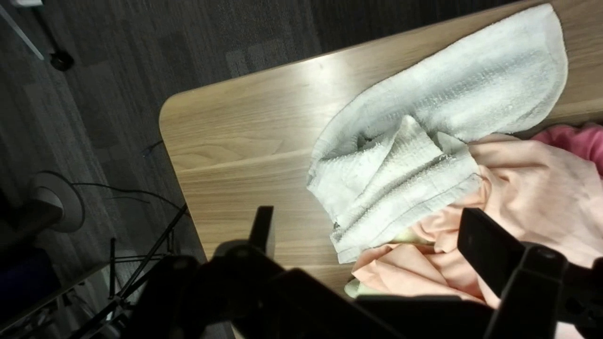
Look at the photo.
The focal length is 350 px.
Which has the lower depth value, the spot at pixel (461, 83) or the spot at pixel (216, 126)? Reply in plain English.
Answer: In this photo, of the spot at pixel (461, 83) and the spot at pixel (216, 126), the one closer to the camera is the spot at pixel (461, 83).
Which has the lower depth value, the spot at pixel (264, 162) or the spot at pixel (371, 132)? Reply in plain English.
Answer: In this photo, of the spot at pixel (264, 162) and the spot at pixel (371, 132), the one closer to the camera is the spot at pixel (371, 132).
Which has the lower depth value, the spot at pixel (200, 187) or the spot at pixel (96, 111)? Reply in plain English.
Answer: In this photo, of the spot at pixel (200, 187) and the spot at pixel (96, 111), the one closer to the camera is the spot at pixel (200, 187).
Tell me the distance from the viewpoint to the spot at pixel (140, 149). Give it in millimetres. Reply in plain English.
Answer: The spot at pixel (140, 149) has a depth from the camera of 1446 millimetres.
